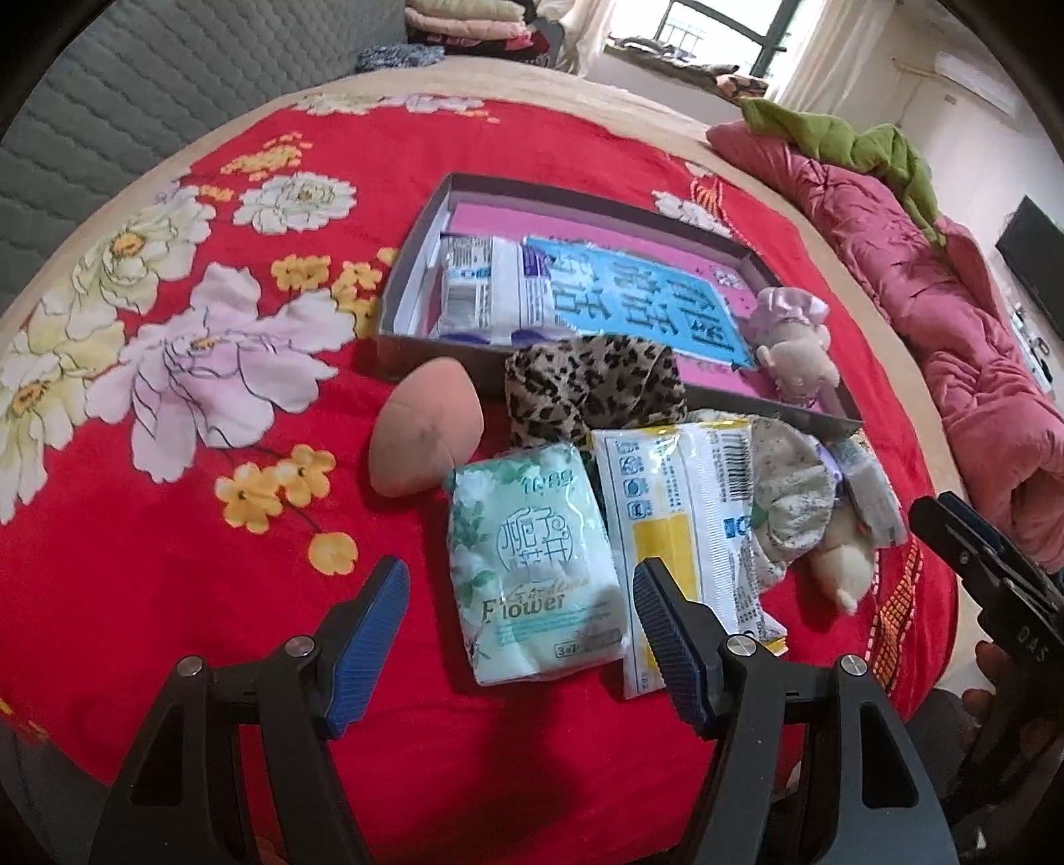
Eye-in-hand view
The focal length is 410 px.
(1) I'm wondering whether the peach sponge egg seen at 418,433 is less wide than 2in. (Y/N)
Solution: Y
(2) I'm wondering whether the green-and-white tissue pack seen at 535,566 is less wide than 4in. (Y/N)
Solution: Y
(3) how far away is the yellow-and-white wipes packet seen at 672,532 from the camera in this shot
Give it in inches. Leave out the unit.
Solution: 5.5
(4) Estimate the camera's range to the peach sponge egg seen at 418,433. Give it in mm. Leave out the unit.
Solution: 139
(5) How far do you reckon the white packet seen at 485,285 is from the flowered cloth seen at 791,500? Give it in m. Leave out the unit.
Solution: 0.179
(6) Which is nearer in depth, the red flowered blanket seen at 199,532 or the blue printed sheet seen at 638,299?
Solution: red flowered blanket
